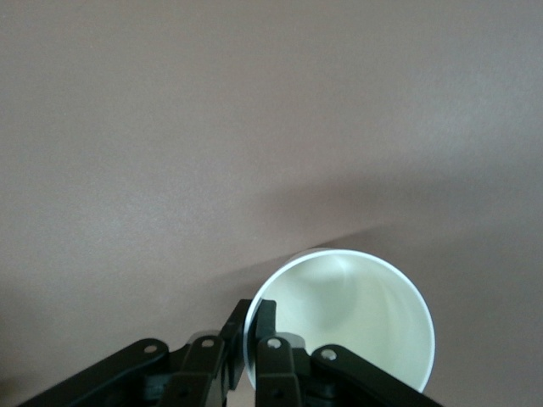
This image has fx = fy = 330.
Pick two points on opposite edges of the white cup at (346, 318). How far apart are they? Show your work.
Real span ≈ 8.5 cm
Edge pixels: (247, 316), (431, 321)
Span in pixels = sqrt((431 - 247)^2 + (321 - 316)^2) = 184 px
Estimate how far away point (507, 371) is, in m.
0.209
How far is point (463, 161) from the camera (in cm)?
20.9
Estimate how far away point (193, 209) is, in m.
0.217
